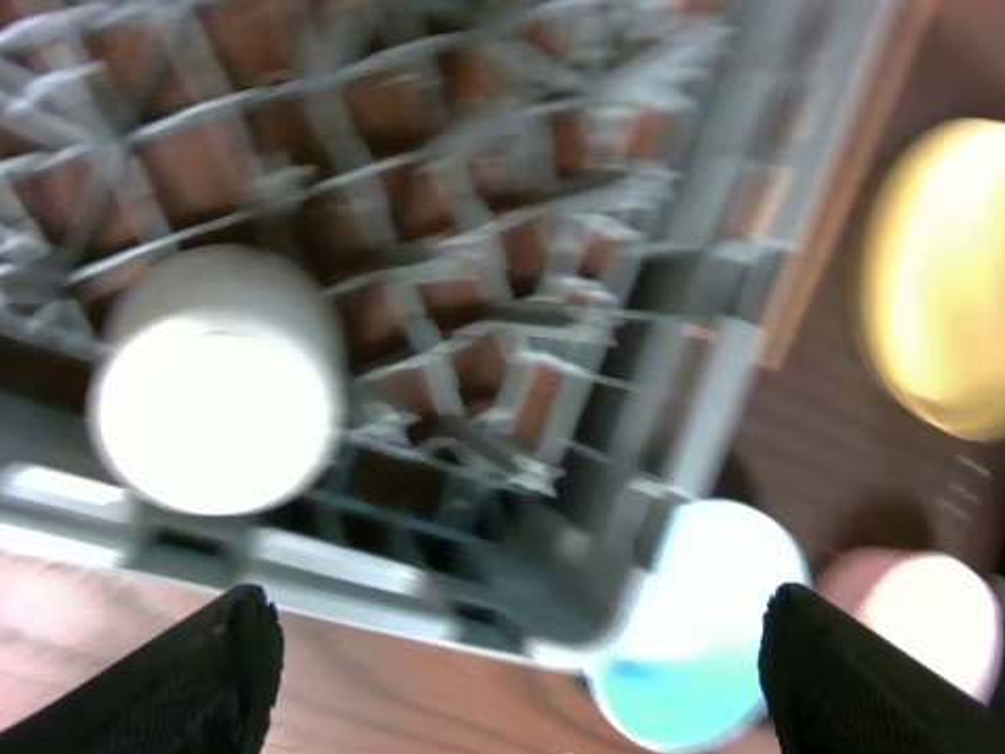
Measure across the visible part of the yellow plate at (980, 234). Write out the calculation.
Real span ≈ 18.3 cm
Opposite edges: (947, 430), (1004, 126)
Span in pixels = sqrt((1004 - 947)^2 + (430 - 126)^2) = 309 px
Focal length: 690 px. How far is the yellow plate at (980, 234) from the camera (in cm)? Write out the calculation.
Depth = focal length * real span / span in pixels = 690 * 18.3 / 309 = 40.9 cm
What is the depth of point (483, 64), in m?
0.28
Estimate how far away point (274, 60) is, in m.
0.26
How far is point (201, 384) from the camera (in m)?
0.17
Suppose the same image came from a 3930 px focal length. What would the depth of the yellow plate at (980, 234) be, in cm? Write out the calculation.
Depth = focal length * real span / span in pixels = 3930 * 18.3 / 309 = 232.7 cm
